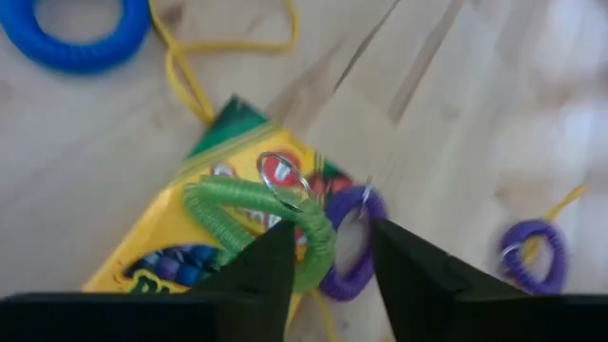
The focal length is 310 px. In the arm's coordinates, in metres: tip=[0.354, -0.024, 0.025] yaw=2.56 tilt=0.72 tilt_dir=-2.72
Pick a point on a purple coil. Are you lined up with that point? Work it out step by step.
Purple coil: at (343, 288)
Going straight down, the gripper lands at: (317, 230)
Offset right in the picture ≈ 0.022 m
Offset up in the picture ≈ -0.025 m
Picture right, in the arm's axes = (cos(yaw), sin(yaw)) = (cos(2.56), sin(2.56)) = (-0.836, 0.549)
Picture up, in the arm's axes = (-sin(yaw), cos(yaw)) = (-0.549, -0.836)
Move = offset right · picture right + offset up · picture up = 0.022 · (-0.836, 0.549) + (-0.025) · (-0.549, -0.836) = (-0.005, 0.033) m
Target = tip + move = (0.354, -0.024) + (-0.005, 0.033) = (0.349, 0.009) m
Length of the move = √((-0.005)² + 0.033²) = 0.033 m
Lined up (within 0.02 m)? 0.033 ≥ 0.02, so no
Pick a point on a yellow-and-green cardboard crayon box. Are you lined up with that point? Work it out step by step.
Yellow-and-green cardboard crayon box: at (165, 256)
Going straight down, the gripper lands at: (317, 230)
Offset right in the picture ≈ -0.054 m
Offset up in the picture ≈ -0.010 m
Picture right, in the arm's axes = (cos(yaw), sin(yaw)) = (cos(2.56), sin(2.56)) = (-0.836, 0.549)
Picture up, in the arm's axes = (-sin(yaw), cos(yaw)) = (-0.549, -0.836)
Move = offset right · picture right + offset up · picture up = -0.054 · (-0.836, 0.549) + (-0.010) · (-0.549, -0.836) = (0.051, -0.021) m
Target = tip + move = (0.354, -0.024) + (0.051, -0.021) = (0.405, -0.045) m
Length of the move = √(0.051² + (-0.021)²) = 0.055 m
Lined up (within 0.02 m)? 0.055 ≥ 0.02, so no
